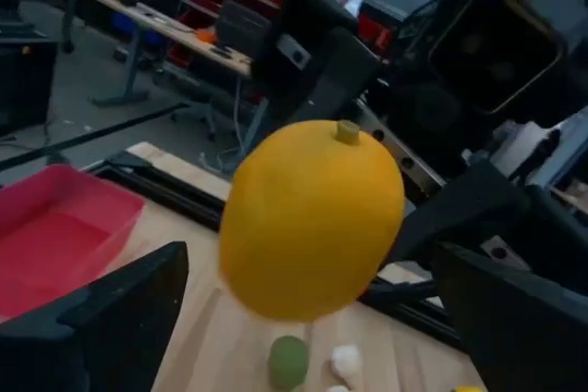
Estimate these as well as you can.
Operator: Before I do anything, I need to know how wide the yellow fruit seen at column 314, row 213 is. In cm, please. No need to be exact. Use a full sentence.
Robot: From the image, the width of the yellow fruit seen at column 314, row 213 is estimated at 5 centimetres.
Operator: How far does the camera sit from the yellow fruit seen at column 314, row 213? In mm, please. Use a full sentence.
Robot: From the viewpoint of this photo, the yellow fruit seen at column 314, row 213 is 90 millimetres away.
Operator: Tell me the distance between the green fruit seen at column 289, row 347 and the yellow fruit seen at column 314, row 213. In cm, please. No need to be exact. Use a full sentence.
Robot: The Euclidean distance from the green fruit seen at column 289, row 347 to the yellow fruit seen at column 314, row 213 measures 34 centimetres.
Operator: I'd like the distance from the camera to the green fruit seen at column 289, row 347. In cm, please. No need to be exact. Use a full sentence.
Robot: The green fruit seen at column 289, row 347 is at a depth of 39 centimetres.
